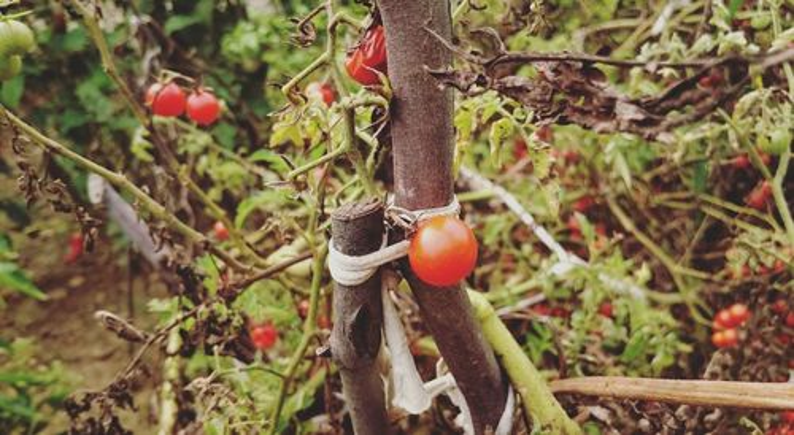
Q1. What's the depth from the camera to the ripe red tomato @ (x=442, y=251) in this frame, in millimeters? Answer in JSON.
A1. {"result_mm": 498}

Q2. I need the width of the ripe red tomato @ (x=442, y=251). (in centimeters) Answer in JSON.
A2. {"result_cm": 2.9}

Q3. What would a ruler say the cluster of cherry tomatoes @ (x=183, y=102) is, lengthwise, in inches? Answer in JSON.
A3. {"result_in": 1.9}

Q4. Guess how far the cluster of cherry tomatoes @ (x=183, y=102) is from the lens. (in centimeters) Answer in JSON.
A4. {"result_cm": 76.9}

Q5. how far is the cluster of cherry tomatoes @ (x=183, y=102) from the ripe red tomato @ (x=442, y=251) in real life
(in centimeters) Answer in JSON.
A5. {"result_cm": 32.7}

